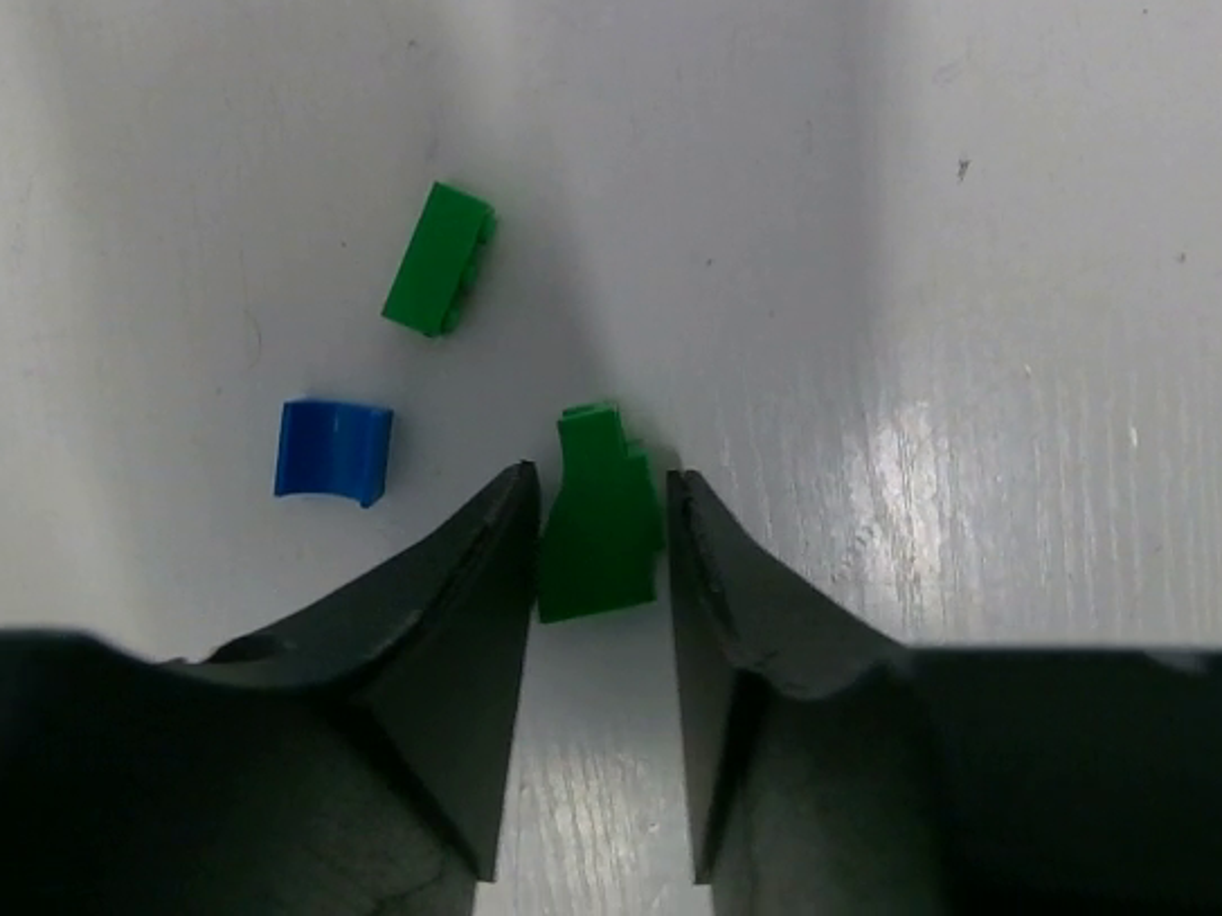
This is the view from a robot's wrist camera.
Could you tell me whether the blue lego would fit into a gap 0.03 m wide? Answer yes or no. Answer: Yes
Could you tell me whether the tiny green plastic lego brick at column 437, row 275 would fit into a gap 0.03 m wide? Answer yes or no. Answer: Yes
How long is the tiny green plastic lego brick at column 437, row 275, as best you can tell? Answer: 0.024 m
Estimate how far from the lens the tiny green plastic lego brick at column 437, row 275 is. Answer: 0.143 m
